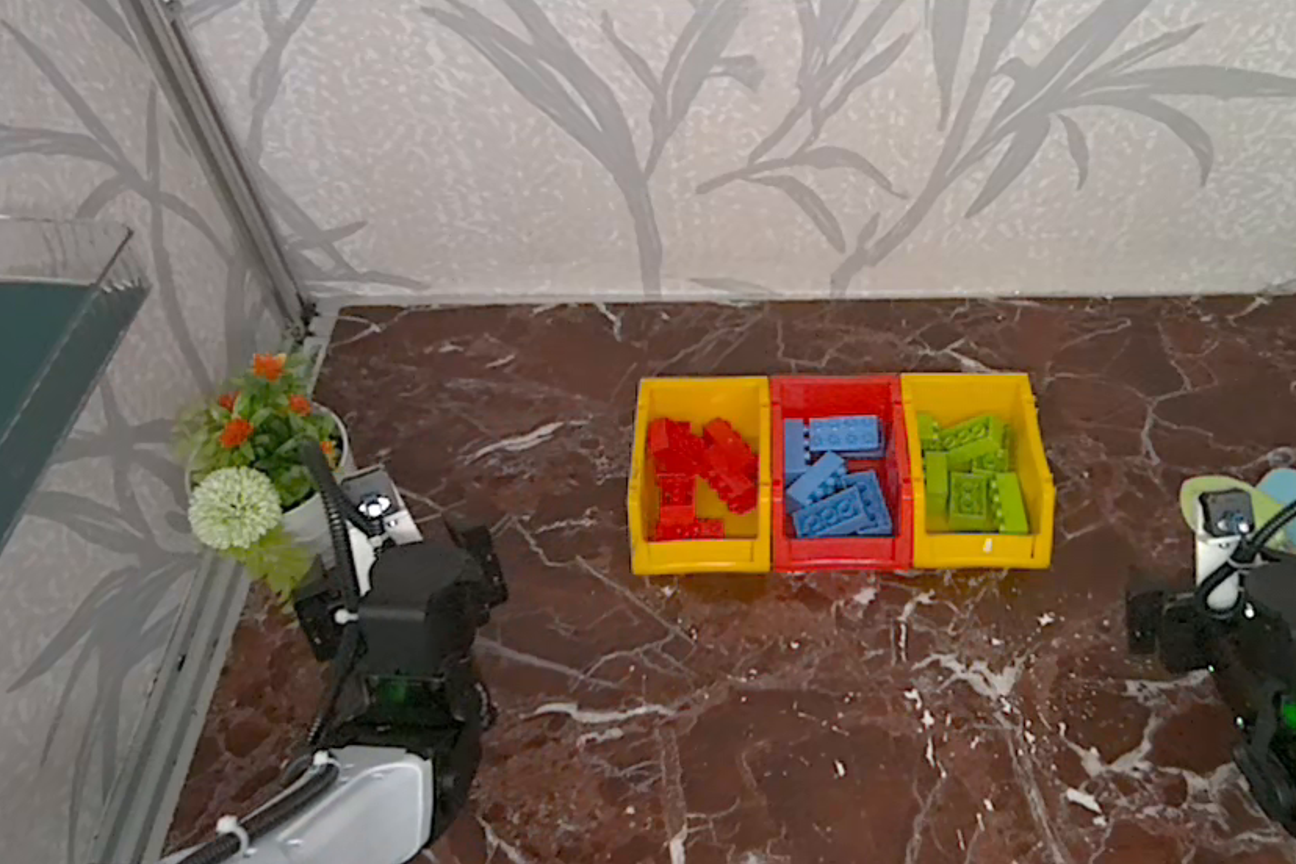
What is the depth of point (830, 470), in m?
1.056
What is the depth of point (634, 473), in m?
0.999
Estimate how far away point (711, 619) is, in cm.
99.6
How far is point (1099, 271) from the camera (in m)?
1.254
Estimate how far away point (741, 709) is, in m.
0.943
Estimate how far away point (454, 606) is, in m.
0.697
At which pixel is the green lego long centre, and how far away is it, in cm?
(958, 496), 104.4 cm
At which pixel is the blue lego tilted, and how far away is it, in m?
(831, 500), 1.036 m
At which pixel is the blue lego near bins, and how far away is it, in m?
(825, 434), 1.079 m
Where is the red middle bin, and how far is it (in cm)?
(799, 399), 111.2 cm
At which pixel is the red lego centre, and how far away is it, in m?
(681, 456), 1.040 m
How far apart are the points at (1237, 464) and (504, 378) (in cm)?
72.6
